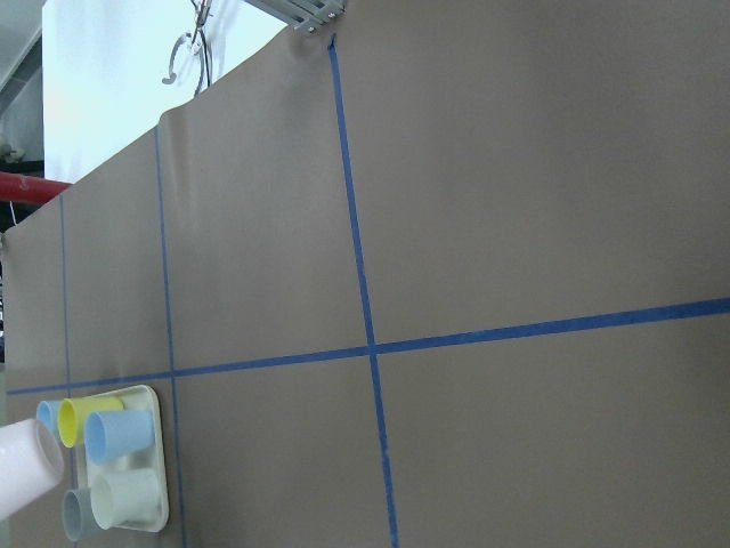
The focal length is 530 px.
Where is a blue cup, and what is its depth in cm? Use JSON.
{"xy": [115, 434], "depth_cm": 76.6}
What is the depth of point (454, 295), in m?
0.491
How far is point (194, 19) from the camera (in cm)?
99.1
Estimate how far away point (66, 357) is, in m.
1.082
